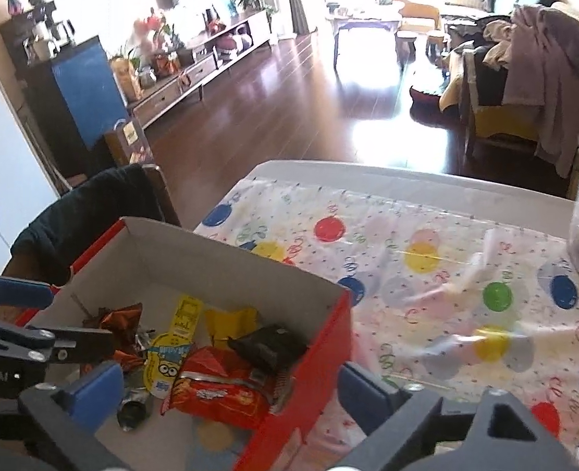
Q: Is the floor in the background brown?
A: Yes, it is brown
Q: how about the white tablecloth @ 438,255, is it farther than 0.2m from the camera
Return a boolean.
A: true
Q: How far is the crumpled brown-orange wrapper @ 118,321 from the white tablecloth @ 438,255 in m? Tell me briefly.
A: About 0.38m, straight-line.
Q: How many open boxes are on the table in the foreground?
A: One box
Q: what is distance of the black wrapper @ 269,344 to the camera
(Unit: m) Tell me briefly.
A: Approximately 0.34m.
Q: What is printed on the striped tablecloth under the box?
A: The tablecloth isn't striped; it is white with colourful dots.
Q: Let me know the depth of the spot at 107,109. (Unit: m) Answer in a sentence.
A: It's 2.07m away.
